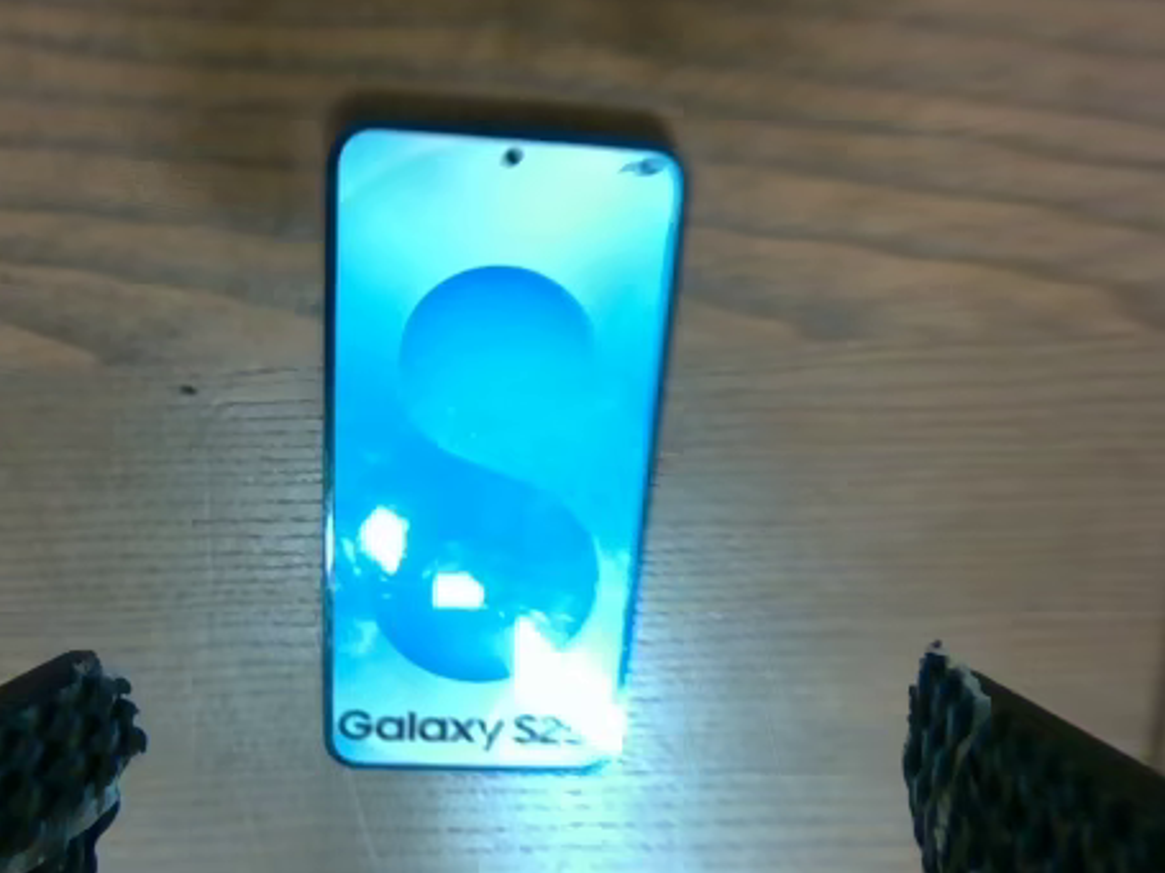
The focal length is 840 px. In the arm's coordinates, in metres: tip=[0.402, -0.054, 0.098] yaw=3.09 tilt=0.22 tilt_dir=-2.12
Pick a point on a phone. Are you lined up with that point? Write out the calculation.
Phone: at (500, 234)
Going straight down, the gripper lands at: (476, 459)
Gap right in the picture ≈ 0.004 m
Gap up in the picture ≈ 0.049 m
Picture right, in the arm's axes = (cos(yaw), sin(yaw)) = (cos(3.09), sin(3.09)) = (-0.999, 0.052)
Picture up, in the arm's axes = (-sin(yaw), cos(yaw)) = (-0.052, -0.999)
Move = gap right × picture right + gap up × picture up = 0.004 × (-0.999, 0.052) + 0.049 × (-0.052, -0.999) = (-0.007, -0.049) m
Target = tip + move = (0.402, -0.054) + (-0.007, -0.049) = (0.395, -0.103) m
Distance to move = √((-0.007)² + (-0.049)²) = 0.049 m
Lined up (within 0.02 m)? 0.049 ≥ 0.02, so no
